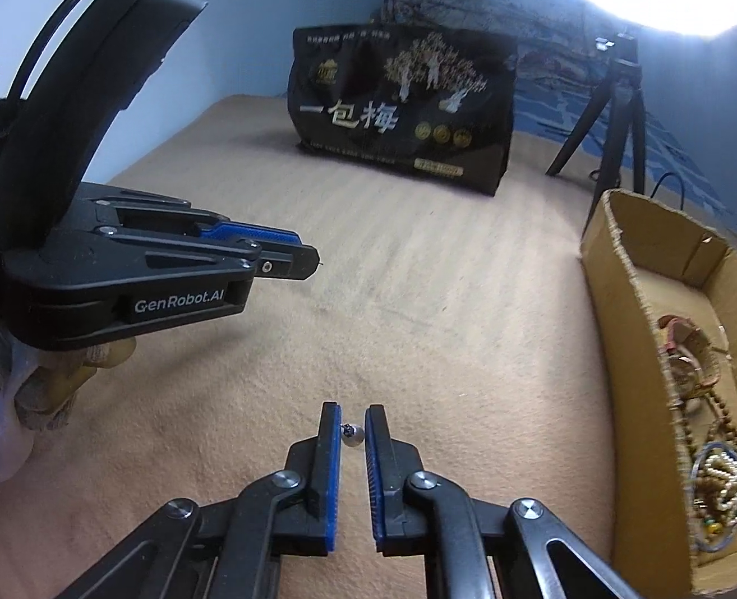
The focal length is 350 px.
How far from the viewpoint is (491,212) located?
0.933 feet

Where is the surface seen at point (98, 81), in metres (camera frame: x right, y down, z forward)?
(-0.062, -0.054, 0.050)

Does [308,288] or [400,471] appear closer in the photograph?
[400,471]

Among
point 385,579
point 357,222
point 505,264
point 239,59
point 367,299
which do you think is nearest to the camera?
point 385,579

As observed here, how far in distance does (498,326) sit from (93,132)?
214 mm

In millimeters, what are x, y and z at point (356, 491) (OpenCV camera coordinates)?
(-5, 87, 141)

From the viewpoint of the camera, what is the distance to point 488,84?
24.6 cm

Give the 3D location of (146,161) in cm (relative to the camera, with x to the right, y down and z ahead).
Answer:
(-33.1, -21.8, 41.5)

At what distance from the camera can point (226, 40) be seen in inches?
18.57

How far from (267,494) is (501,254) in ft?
0.762

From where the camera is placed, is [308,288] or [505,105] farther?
[505,105]

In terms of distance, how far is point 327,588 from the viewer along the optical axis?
0.110 meters

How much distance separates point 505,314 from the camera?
20.8 centimetres

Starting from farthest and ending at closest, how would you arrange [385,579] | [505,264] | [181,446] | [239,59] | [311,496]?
1. [239,59]
2. [505,264]
3. [181,446]
4. [385,579]
5. [311,496]

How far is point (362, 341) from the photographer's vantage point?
0.644 ft

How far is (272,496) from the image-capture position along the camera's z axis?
0.216 feet

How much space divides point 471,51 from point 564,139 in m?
0.329

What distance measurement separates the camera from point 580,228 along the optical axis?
0.903ft

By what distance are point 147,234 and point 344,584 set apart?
0.520ft

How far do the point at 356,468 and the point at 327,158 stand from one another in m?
0.317

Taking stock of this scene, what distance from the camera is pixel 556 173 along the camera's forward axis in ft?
1.139

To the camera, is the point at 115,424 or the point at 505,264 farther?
the point at 505,264

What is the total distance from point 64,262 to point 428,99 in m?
0.311
